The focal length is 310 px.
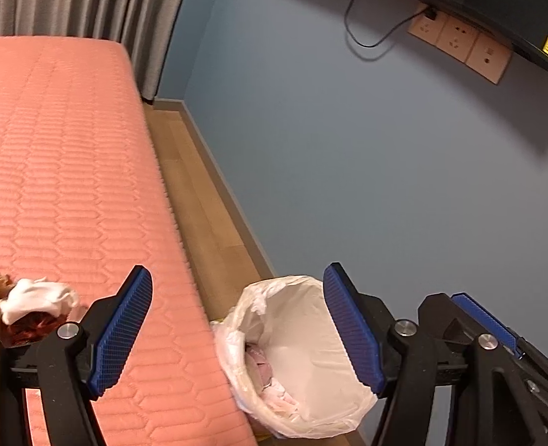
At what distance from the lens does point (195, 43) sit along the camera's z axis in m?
1.394

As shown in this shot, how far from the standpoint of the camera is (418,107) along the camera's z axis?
1.892 feet

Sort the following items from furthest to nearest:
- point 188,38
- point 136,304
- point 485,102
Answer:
point 188,38 > point 485,102 > point 136,304

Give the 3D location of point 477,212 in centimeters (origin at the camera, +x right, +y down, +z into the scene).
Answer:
(40.5, -0.7, 50.6)

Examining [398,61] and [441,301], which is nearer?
[441,301]

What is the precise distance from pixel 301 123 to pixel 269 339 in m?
0.620

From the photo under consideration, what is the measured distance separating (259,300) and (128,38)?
4.888ft

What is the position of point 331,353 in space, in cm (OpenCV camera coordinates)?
(10.4, 22.8, 49.5)

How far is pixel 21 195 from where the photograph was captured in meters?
0.336

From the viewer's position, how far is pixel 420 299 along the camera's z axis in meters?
0.625

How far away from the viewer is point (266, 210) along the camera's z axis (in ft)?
3.509

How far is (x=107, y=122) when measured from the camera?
0.542 m

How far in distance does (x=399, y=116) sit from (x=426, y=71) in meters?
0.125

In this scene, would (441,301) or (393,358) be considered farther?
(441,301)

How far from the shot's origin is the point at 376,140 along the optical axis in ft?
2.244

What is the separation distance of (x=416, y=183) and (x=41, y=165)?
73.2cm

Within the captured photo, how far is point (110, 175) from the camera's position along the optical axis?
45.2cm

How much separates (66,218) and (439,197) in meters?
0.677

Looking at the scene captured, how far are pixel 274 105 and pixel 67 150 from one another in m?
0.705

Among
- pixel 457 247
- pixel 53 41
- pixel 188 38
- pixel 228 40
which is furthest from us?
pixel 188 38

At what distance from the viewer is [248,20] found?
1026 millimetres

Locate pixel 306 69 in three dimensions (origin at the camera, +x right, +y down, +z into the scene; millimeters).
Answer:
(108, -455, 830)

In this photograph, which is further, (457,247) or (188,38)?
(188,38)
